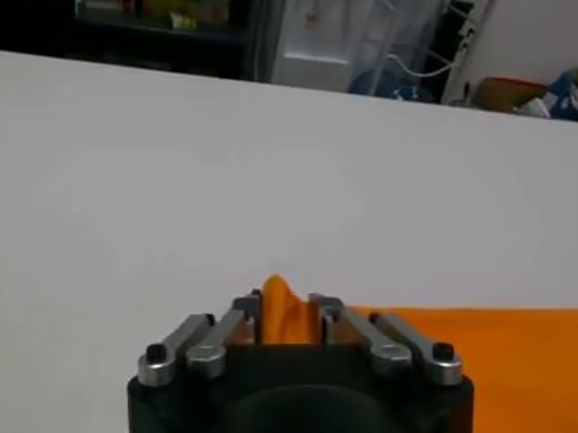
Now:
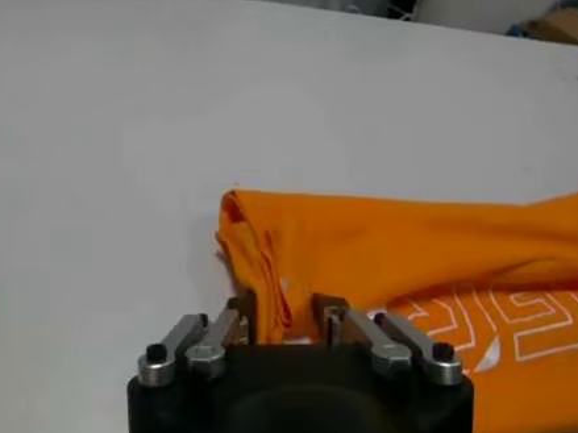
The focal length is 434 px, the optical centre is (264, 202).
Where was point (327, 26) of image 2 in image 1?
[413, 138]
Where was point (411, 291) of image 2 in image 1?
out of view
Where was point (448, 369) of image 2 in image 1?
on the gripper
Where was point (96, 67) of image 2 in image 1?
[66, 265]
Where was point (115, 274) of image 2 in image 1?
out of view
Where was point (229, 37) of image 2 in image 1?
[282, 171]
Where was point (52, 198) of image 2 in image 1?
out of view
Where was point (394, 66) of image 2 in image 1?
[525, 213]
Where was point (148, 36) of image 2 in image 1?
[159, 178]
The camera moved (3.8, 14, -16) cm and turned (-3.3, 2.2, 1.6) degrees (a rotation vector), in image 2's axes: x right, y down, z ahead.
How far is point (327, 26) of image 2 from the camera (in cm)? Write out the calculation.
In image 1: (413, 138)
Lens distortion: small
Corrected for the turn = (413, 138) rotated by (3.3, -2.2, -1.6) degrees = (394, 109)
Disparity in y = 109 - 26 = 83 px
Pixels from centre = 109 - 202 = -93 px
Depth = (focal length × move down - pixels from centre × move ahead) / disparity = (434 × 14 - (-93) × (-16)) / 83 = (6076 - 1488) / 83 = 4588 / 83 = 55.3 cm
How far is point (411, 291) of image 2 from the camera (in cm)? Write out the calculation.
In image 1: out of view, so can't triangulate
Depth ≈ 26.0 cm
